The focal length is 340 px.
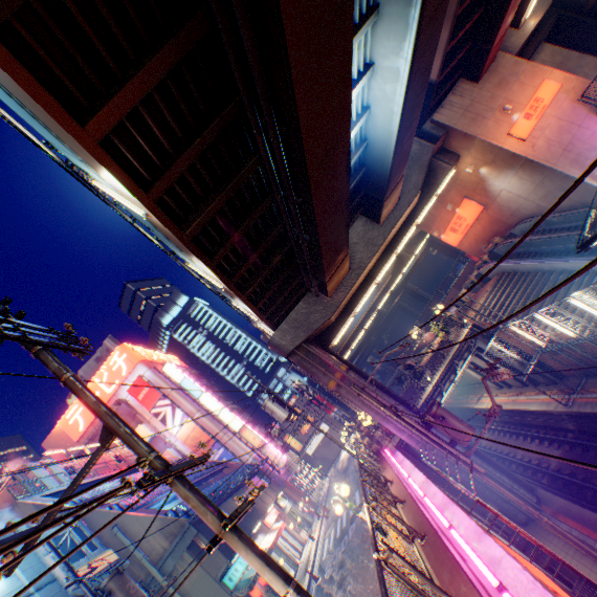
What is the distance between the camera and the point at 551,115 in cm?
2063

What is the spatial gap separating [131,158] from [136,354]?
44109 millimetres

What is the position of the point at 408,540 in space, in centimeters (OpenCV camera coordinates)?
(224, 496, 671)

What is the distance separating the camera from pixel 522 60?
22.1 m

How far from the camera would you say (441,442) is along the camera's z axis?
12091 millimetres

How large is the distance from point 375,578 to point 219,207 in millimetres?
12961

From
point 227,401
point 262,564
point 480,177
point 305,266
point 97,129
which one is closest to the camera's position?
point 262,564

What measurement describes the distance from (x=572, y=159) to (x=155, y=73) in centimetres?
2301

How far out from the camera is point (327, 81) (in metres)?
7.52

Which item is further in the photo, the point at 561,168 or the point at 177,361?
the point at 177,361

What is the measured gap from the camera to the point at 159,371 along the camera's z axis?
145 feet

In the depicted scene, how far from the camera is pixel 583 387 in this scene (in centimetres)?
1826

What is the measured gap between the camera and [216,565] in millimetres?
17418

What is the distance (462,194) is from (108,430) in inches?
1075

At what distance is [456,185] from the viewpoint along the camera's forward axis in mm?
25125

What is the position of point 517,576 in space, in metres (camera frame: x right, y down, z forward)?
(3.36, 4.28, 5.06)

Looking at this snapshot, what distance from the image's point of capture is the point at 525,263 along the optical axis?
20.7 metres

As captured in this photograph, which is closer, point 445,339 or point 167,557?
point 167,557

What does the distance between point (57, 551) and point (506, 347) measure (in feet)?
82.7

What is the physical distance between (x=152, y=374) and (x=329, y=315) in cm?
3343

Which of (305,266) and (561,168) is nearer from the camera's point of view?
(305,266)

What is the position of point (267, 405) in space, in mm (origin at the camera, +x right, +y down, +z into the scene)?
(-1896, 6501, 19890)

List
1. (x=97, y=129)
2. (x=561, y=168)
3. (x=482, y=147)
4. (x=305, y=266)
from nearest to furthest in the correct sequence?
(x=97, y=129) → (x=305, y=266) → (x=561, y=168) → (x=482, y=147)
